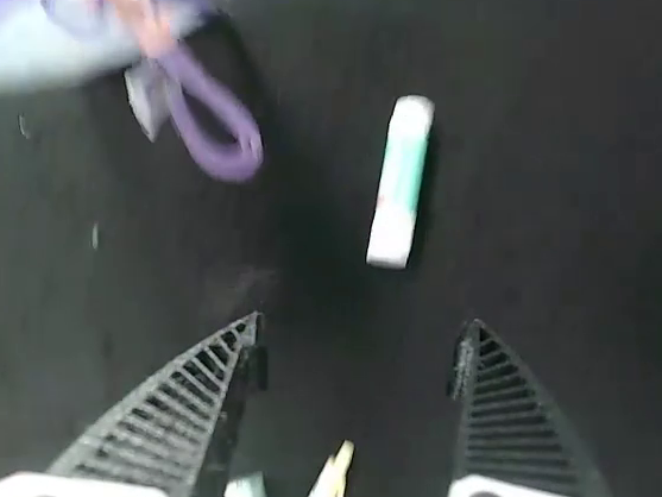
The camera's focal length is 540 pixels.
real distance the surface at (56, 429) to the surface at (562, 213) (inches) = 13.0
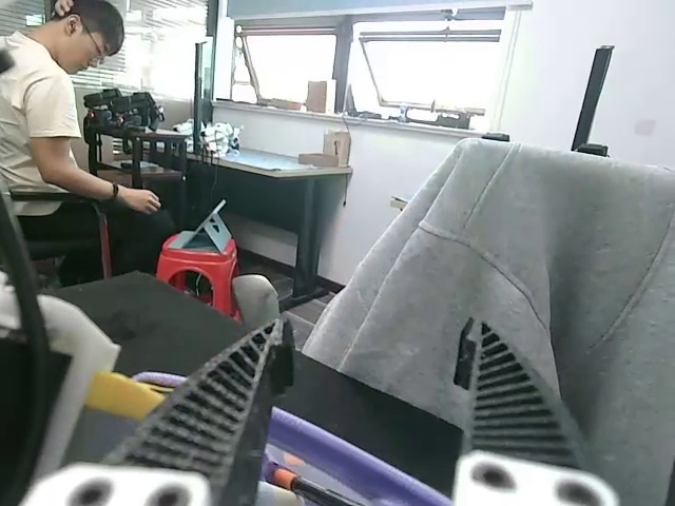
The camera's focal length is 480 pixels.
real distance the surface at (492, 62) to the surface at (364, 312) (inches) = 80.9
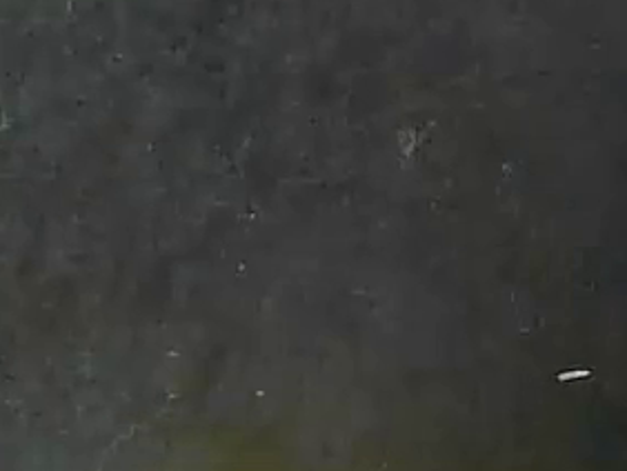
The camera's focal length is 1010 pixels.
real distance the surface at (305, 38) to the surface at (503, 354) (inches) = 2.4
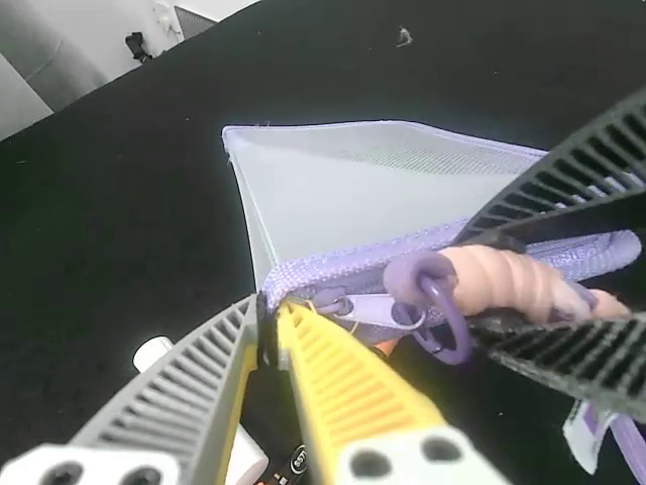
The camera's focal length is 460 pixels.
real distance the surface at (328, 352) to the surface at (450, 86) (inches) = 12.9
